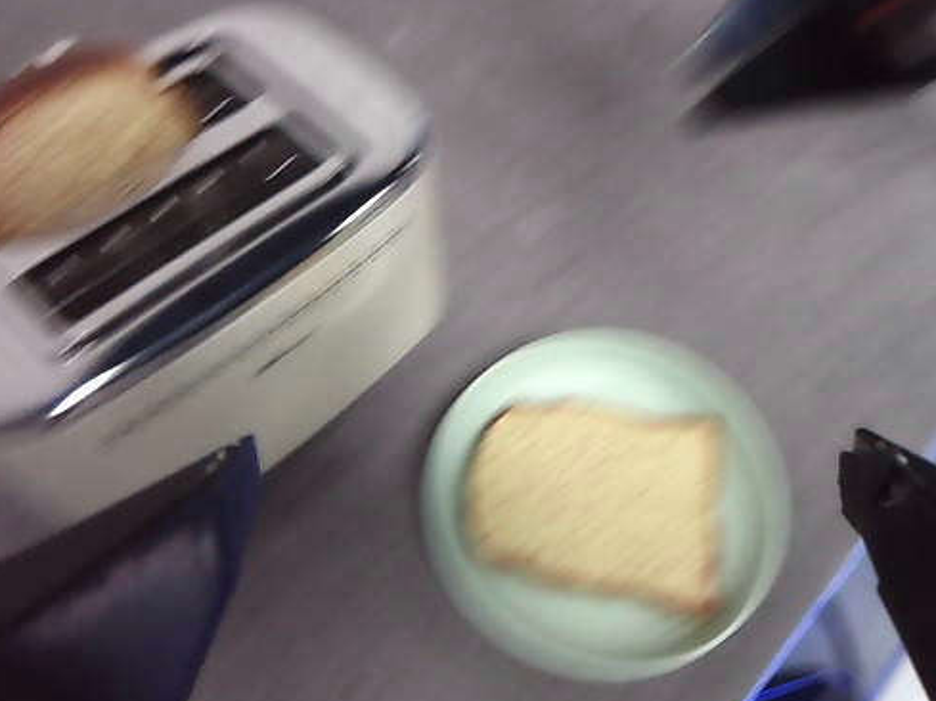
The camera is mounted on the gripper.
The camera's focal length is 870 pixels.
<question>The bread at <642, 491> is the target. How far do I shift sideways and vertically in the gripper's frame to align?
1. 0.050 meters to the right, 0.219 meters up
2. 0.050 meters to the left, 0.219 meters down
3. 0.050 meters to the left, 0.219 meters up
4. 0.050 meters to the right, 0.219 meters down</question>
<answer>4</answer>
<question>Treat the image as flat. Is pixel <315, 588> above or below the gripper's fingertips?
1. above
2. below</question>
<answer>2</answer>
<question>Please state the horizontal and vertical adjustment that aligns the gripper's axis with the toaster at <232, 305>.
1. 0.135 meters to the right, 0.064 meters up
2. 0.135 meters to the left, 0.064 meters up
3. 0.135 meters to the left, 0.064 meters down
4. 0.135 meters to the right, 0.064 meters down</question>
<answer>3</answer>
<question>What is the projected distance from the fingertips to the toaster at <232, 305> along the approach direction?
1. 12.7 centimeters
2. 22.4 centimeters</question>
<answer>2</answer>
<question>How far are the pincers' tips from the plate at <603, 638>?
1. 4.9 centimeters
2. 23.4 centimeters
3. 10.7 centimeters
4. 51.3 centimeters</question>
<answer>1</answer>
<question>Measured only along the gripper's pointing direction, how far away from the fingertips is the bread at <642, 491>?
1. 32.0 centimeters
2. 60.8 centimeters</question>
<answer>1</answer>
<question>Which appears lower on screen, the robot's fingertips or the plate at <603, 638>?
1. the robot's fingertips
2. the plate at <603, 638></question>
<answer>2</answer>
